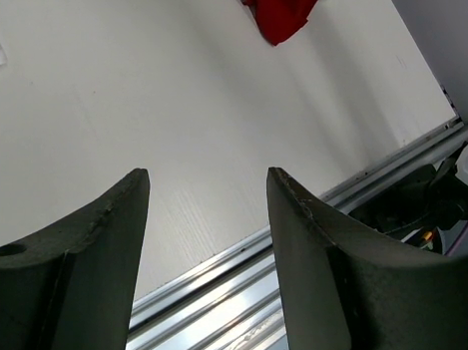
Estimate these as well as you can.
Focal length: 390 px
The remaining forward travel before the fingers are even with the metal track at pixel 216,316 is 0.035 metres.
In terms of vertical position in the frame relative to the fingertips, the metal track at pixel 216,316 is further down.
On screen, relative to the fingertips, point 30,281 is lower.
